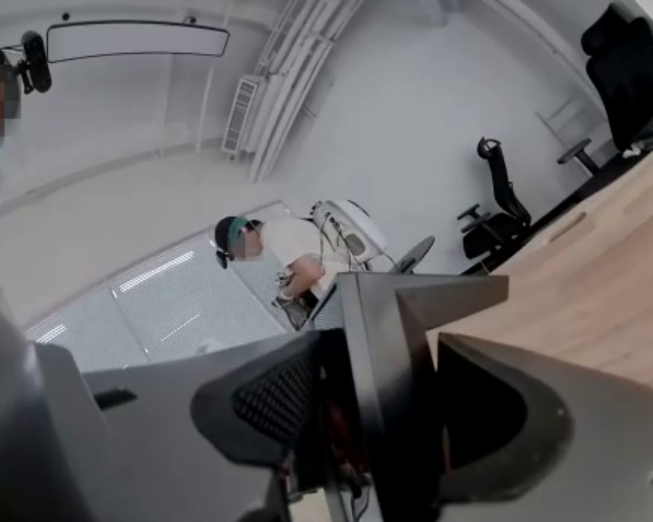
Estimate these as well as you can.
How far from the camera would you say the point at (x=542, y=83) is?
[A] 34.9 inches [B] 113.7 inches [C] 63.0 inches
A
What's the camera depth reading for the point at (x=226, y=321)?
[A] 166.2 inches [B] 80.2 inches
B
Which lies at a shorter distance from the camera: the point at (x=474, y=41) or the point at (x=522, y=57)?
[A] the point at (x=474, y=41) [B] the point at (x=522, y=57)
B
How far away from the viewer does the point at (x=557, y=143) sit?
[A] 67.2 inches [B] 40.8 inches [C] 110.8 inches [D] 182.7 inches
B
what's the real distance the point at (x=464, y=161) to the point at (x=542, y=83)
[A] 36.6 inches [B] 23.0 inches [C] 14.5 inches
A
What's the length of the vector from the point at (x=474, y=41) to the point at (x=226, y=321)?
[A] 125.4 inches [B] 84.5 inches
A
